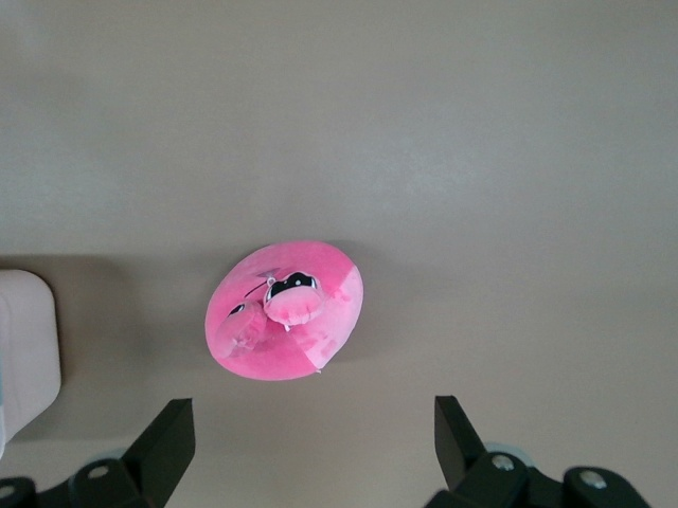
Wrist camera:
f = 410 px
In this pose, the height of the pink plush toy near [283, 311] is 18.6 centimetres.
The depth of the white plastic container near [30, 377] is 48.5 centimetres.
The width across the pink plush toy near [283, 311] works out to 16.6 centimetres.
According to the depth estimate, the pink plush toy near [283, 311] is 36.6 centimetres from the camera.
